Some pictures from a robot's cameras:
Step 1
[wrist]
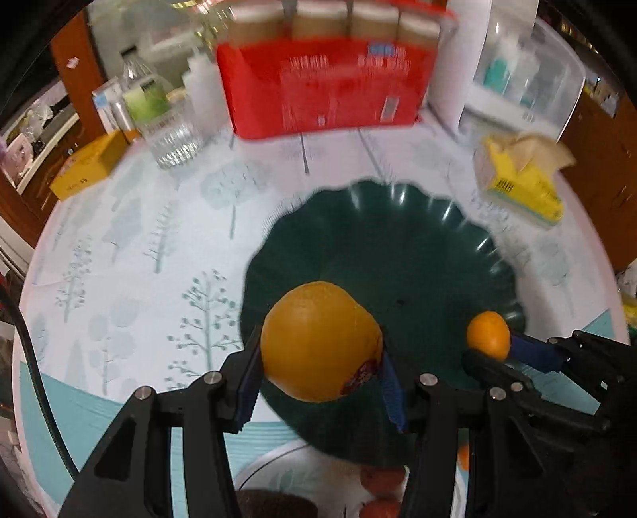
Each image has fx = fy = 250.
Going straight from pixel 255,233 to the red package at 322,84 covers 7.8 inches.
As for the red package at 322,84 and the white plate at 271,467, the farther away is the red package.
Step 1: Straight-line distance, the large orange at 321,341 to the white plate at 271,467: 5.3 inches.
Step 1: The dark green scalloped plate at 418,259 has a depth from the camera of 8.1 inches.
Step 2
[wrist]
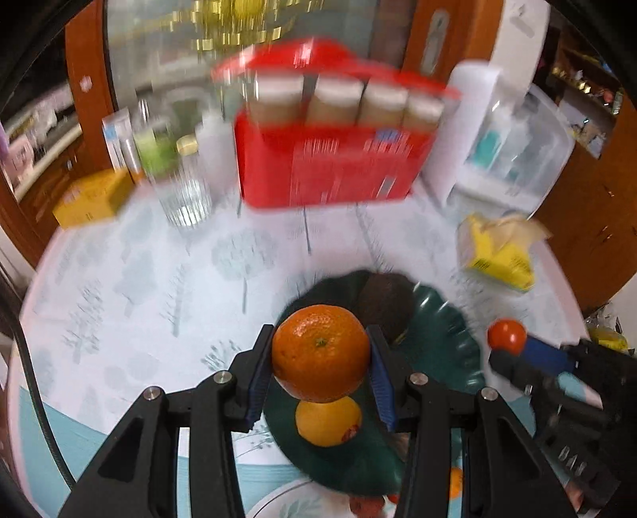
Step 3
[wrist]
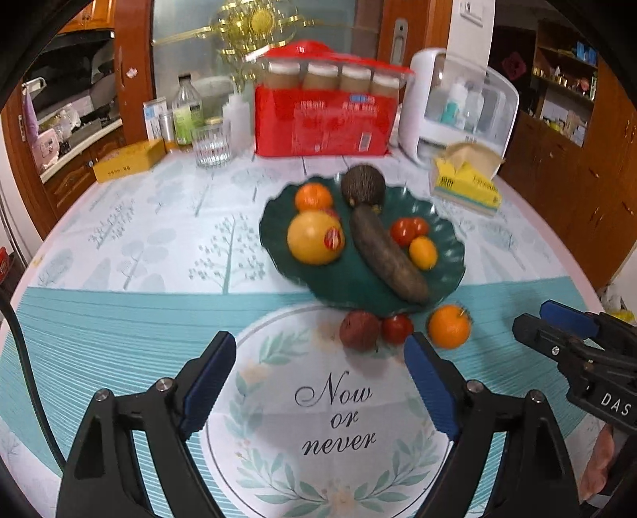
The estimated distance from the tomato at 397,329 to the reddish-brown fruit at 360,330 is 1.3 inches.
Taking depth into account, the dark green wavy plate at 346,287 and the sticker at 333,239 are 1.9 inches apart.
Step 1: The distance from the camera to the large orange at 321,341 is 3.4 inches.
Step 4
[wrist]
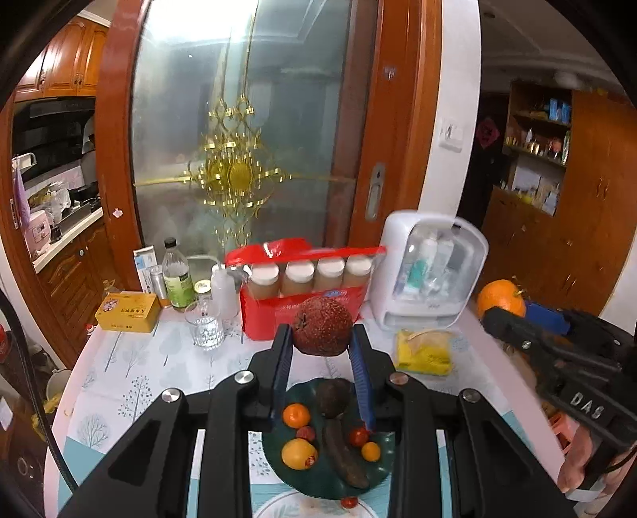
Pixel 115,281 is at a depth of 24.0 inches.
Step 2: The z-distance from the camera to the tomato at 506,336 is 4.6 inches.
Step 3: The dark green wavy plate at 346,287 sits 9.0 inches from the camera.
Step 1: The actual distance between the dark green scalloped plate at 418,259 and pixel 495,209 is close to 6.4 inches.
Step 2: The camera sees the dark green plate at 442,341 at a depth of 9.8 inches.
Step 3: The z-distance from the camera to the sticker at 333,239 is 8.8 inches.
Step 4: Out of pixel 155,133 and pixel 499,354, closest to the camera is pixel 155,133.
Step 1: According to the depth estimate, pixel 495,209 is 9.8 inches from the camera.
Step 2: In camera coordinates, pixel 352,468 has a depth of 6.5 inches.
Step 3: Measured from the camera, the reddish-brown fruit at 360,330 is 7.1 inches away.
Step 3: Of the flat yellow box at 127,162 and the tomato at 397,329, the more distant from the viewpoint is the flat yellow box.
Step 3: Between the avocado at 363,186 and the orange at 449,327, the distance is 7.7 inches.
